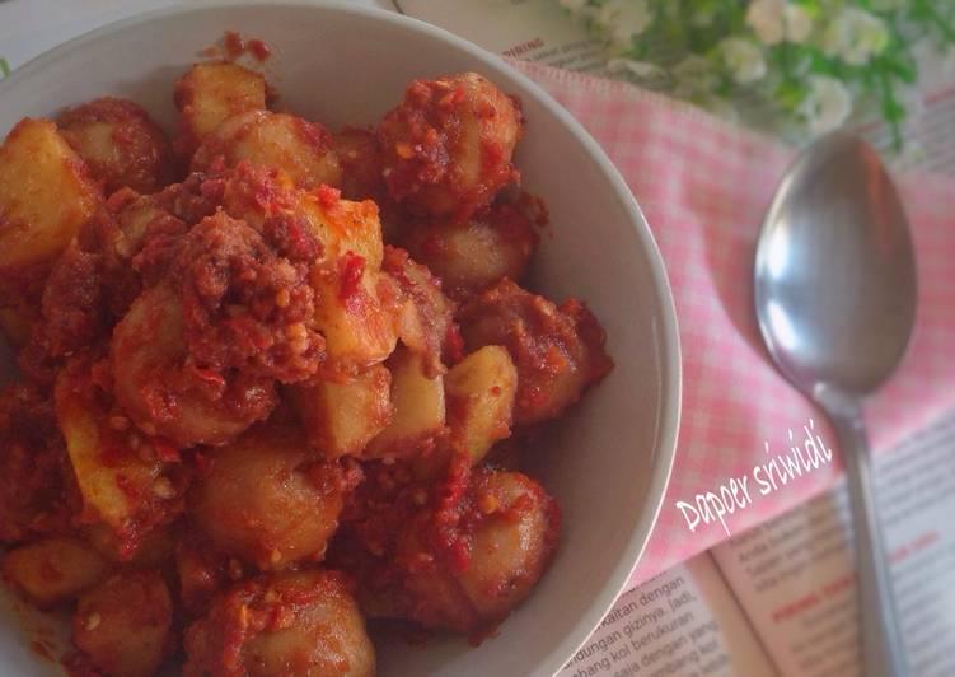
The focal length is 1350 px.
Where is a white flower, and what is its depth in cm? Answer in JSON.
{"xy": [855, 36], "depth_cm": 34.0}
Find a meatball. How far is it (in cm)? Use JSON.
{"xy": [462, 551], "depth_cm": 24.6}
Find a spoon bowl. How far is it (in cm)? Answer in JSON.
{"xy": [837, 271], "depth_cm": 33.4}
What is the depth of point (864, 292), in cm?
33.4
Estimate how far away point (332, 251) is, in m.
0.233
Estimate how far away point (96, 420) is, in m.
0.236
